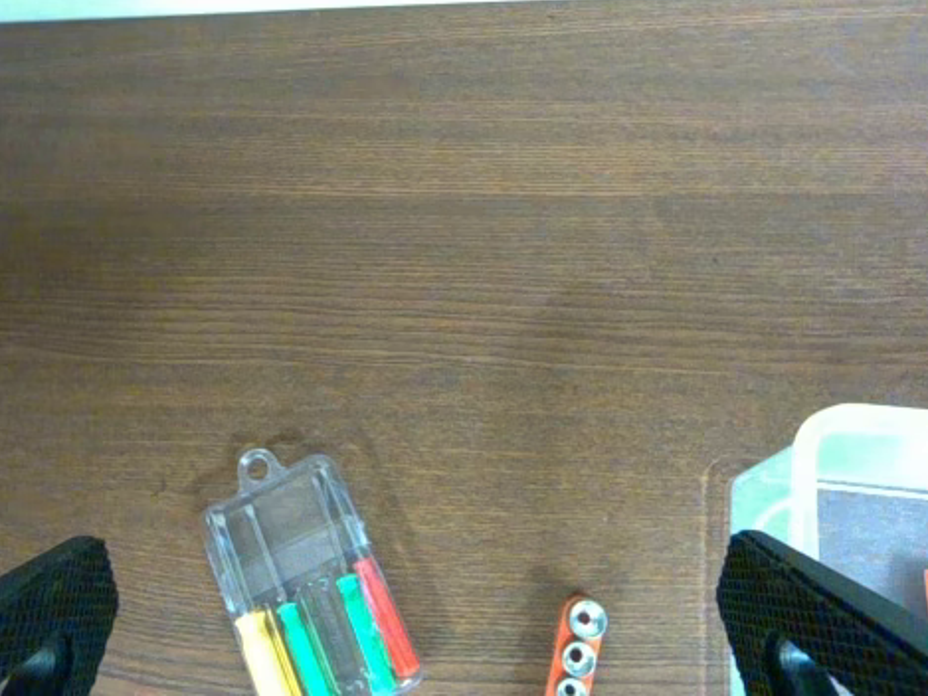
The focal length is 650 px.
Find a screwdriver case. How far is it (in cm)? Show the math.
Position in the image: (321, 629)
Edge pixels: (227, 611), (371, 553)
Apparent span = √((371 − 227)² + (611 − 553)²) = 155 px
Actual span ≈ 7.3 cm
Depth = focal length × actual span / apparent span = 650 × 7.3 / 155 = 30.6 cm
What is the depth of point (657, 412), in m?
0.323
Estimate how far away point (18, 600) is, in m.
0.074
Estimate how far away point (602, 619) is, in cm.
28.7
